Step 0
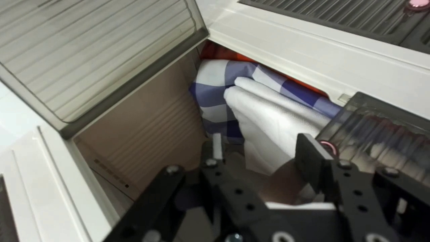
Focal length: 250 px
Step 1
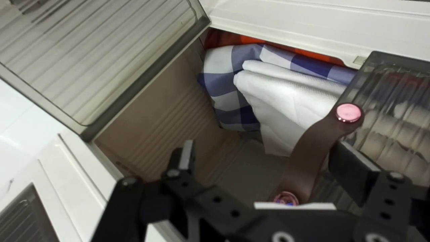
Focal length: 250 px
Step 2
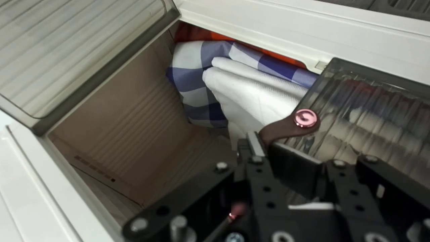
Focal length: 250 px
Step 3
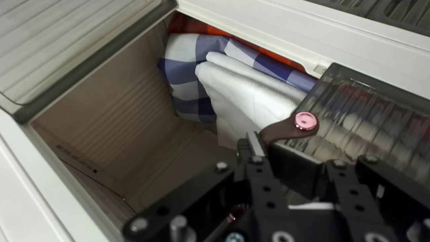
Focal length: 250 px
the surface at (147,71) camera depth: 15.3 inches.
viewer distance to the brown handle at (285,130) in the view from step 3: 6.5 inches.
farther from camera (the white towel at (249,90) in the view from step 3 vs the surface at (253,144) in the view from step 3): The white towel at (249,90) in the view from step 3.
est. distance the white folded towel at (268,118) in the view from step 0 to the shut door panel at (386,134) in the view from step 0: 4.7 inches.
